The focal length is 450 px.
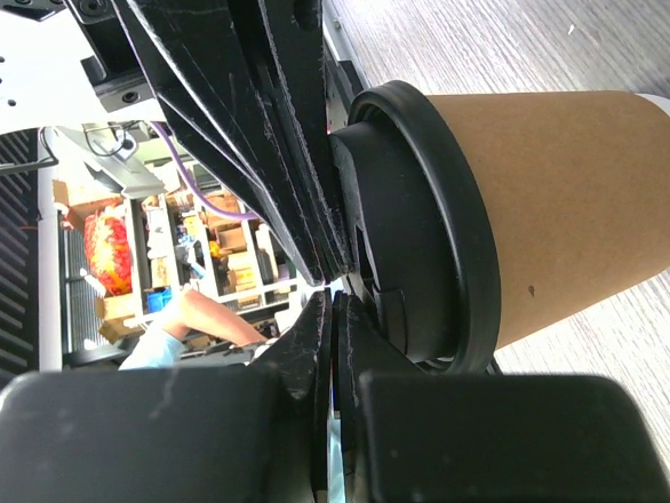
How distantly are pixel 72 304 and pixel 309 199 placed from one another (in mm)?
4254

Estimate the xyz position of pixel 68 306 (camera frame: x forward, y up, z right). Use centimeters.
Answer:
(374.3, -45.8, -220.7)

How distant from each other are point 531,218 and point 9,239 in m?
4.272

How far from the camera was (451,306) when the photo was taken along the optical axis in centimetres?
10.3

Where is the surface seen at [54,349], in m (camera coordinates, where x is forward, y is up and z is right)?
(3.610, -0.779, -2.237)

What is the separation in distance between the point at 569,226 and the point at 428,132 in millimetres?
41

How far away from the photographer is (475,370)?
0.108m

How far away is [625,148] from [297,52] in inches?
3.45

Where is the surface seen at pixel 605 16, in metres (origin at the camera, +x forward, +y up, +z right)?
(0.148, 0.080, 0.092)

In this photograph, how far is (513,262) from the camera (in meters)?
0.097

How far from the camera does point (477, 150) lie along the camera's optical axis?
99 millimetres

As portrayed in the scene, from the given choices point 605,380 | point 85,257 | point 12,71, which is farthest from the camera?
point 85,257

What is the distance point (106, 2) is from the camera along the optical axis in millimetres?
115

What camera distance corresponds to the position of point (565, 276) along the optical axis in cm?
10.5

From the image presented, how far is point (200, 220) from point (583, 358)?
3.846 metres

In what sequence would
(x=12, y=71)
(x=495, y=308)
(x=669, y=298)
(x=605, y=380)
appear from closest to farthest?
1. (x=605, y=380)
2. (x=495, y=308)
3. (x=669, y=298)
4. (x=12, y=71)

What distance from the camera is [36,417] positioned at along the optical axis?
0.033m

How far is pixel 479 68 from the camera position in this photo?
22.5 centimetres

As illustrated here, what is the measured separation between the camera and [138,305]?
3581 millimetres

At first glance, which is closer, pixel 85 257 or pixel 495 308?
pixel 495 308

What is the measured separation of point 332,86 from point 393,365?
42.5 cm

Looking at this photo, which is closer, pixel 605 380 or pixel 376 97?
pixel 605 380

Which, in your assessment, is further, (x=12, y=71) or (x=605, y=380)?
(x=12, y=71)
